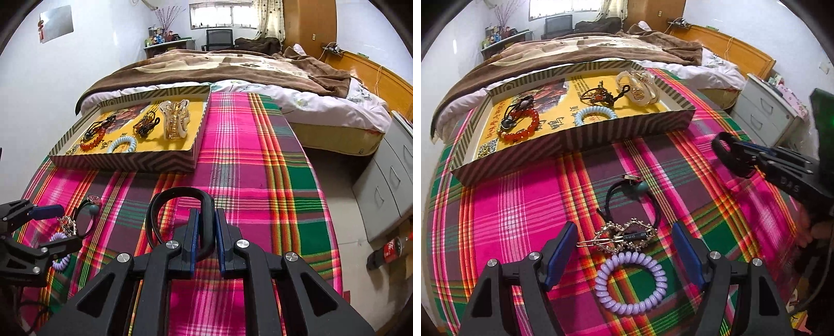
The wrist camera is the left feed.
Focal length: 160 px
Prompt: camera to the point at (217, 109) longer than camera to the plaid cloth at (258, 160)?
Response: Yep

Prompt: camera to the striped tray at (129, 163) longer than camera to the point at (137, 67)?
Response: Nope

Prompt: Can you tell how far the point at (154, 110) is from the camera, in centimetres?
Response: I'd say 31.7cm.

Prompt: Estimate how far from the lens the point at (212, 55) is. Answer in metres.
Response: I'd estimate 1.198m.

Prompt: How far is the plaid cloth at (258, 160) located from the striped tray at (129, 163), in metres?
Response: About 0.168m, straight-line.

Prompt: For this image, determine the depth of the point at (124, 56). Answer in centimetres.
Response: Its depth is about 149.5cm.

